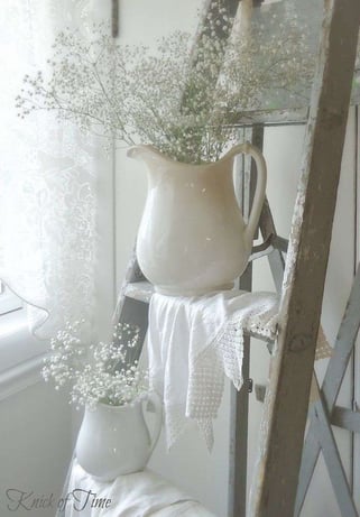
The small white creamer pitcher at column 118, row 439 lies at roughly 1.69 m from the camera.
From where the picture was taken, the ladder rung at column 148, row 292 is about 1.68 m away.
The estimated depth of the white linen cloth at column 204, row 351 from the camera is 1.50 m.
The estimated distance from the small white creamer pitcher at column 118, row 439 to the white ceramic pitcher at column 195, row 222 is 0.43 m.
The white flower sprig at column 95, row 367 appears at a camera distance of 1.79 m.
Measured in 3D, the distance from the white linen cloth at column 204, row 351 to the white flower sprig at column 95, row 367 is 0.36 m.
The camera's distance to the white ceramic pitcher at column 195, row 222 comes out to 1.56 m.
